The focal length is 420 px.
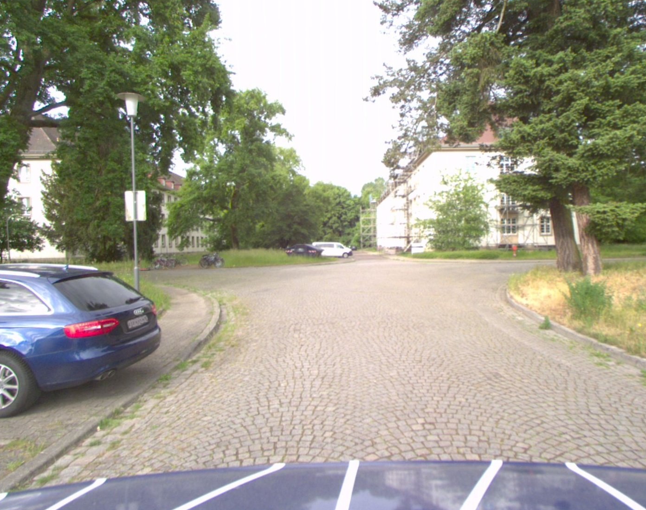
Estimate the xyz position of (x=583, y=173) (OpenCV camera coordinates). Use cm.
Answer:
(677, -212, 1041)

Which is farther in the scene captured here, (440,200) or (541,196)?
(440,200)

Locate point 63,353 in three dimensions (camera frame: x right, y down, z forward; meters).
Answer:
(-2.46, 0.94, 4.27)

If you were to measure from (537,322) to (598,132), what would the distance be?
5.86 metres

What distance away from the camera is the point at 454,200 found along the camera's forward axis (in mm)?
40132

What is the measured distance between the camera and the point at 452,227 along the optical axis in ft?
129

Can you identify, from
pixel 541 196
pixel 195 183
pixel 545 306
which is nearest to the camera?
pixel 545 306

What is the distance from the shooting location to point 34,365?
4235 mm

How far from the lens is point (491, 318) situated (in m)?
9.16

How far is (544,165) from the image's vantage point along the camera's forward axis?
1089 centimetres

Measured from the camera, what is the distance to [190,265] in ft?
129

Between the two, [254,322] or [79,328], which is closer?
[79,328]

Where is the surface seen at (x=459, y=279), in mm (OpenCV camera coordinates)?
(6149, 1104, 18479)

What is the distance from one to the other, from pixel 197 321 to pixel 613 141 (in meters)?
10.5

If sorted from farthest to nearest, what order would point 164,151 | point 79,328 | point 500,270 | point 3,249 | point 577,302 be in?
point 3,249 > point 164,151 > point 500,270 > point 577,302 > point 79,328

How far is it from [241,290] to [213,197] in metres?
39.1

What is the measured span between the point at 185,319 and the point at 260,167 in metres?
52.3

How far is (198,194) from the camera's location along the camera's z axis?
5186 cm

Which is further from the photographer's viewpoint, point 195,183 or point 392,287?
point 195,183

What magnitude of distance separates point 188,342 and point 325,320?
3.05 metres

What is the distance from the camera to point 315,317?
32.6ft

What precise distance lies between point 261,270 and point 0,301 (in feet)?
79.2

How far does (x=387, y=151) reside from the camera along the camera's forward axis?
16.7 m
